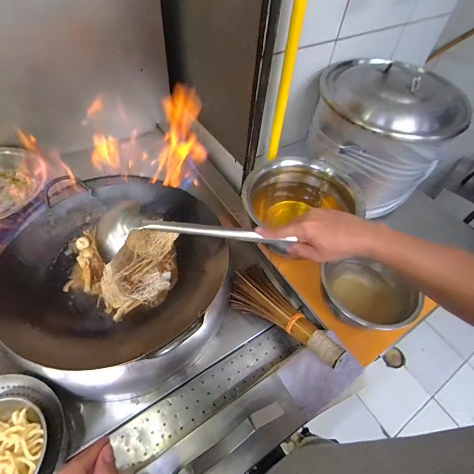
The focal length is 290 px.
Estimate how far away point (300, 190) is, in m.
0.68
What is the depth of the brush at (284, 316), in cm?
65.3
